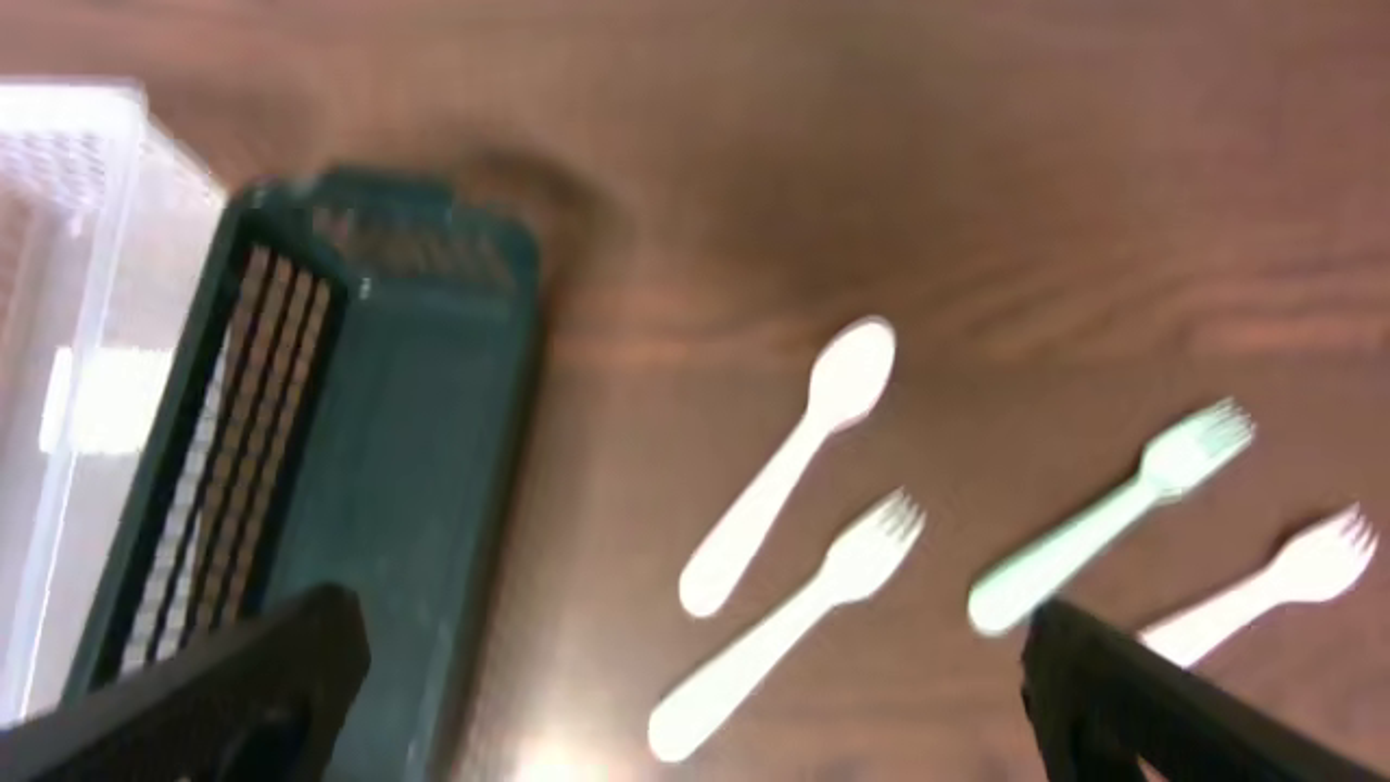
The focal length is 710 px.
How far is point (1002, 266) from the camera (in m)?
0.362
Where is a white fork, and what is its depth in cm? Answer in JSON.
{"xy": [872, 546], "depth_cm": 33.6}
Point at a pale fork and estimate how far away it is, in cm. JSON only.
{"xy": [1204, 442], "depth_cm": 34.4}
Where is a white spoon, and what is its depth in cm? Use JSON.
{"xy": [852, 370], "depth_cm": 34.6}
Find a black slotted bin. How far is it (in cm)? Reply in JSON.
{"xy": [326, 470], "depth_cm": 34.1}
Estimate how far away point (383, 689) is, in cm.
32.0
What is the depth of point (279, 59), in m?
0.386
